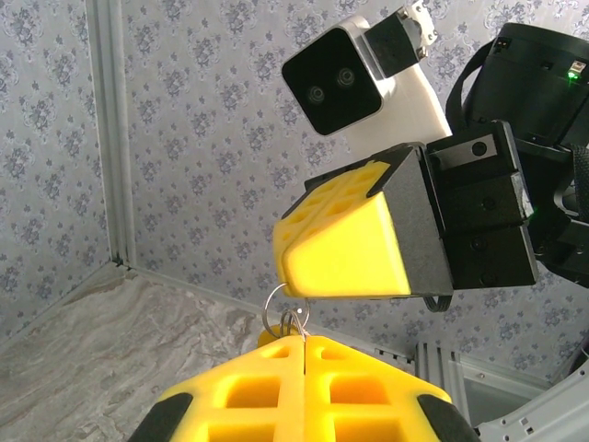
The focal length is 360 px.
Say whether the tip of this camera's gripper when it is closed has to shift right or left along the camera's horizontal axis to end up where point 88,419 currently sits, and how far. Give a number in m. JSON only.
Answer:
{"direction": "left", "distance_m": 0.317}

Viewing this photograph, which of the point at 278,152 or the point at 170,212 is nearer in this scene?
the point at 278,152

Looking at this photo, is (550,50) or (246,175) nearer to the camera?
(550,50)

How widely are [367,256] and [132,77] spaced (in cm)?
72.5

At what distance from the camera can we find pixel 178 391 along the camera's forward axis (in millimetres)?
65

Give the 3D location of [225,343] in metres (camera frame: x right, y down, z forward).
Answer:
(-0.142, 0.236, 0.702)

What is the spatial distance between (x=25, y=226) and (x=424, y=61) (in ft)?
2.355

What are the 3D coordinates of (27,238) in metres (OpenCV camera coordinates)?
(-0.478, 0.029, 0.627)

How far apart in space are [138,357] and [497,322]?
0.696 m

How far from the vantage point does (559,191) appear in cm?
21.8

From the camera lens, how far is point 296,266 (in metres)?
0.112

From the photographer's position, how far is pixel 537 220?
22.6cm

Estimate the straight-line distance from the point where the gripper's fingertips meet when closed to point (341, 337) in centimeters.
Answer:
77.0

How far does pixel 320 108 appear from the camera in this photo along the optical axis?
176 mm

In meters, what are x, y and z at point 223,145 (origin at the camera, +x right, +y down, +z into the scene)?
(-0.148, -0.150, 0.706)

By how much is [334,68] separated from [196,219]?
0.689 m

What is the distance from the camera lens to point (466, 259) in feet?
0.499

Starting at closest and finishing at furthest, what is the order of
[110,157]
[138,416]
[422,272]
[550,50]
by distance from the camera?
1. [422,272]
2. [550,50]
3. [138,416]
4. [110,157]

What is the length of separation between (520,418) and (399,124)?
0.422 m

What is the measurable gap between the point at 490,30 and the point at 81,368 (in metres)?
0.834

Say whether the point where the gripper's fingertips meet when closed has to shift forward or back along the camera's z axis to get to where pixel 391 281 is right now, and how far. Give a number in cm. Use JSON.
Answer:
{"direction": "forward", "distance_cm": 2.2}

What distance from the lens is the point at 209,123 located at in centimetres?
69.3

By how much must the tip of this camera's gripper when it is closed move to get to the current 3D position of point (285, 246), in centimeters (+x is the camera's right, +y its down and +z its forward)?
(-0.6, -2.7, 2.6)

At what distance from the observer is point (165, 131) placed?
72.3 cm

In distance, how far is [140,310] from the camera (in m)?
0.732

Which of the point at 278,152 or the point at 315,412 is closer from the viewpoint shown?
the point at 315,412

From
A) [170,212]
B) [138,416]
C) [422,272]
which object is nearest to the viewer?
[422,272]
